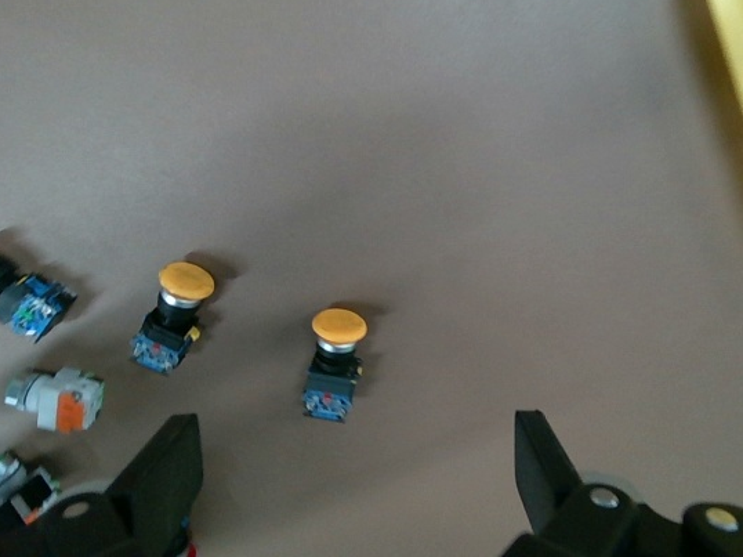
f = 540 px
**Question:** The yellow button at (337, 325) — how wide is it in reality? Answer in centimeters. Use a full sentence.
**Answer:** The width across the yellow button at (337, 325) works out to 3.8 cm.

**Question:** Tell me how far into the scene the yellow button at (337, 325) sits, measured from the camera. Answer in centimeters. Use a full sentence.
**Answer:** Seen from the camera, the yellow button at (337, 325) lies at a depth of 38.2 cm.

